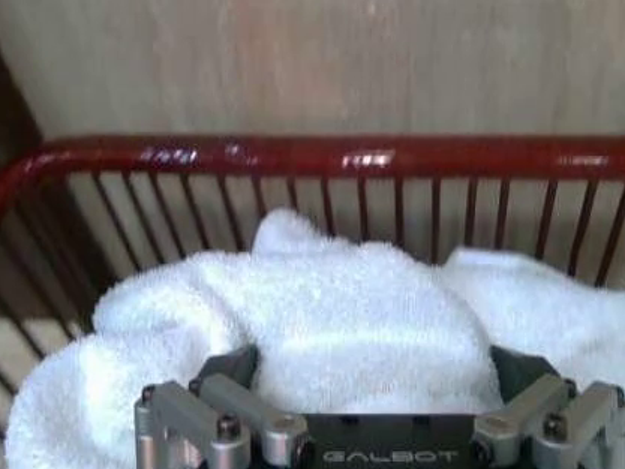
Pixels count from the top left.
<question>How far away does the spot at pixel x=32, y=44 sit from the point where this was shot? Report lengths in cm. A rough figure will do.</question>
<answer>I'd estimate 31 centimetres.</answer>
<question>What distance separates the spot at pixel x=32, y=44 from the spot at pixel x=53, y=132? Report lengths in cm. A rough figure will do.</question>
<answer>Around 5 centimetres.</answer>
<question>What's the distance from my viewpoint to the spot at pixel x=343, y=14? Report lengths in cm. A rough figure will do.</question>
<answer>Depth: 27 centimetres.</answer>
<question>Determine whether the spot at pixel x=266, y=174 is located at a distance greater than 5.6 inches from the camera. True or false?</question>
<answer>true</answer>
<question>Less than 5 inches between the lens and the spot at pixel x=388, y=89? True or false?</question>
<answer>false</answer>
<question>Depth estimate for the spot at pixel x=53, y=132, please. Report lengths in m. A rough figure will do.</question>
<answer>Estimated at 0.34 metres.</answer>
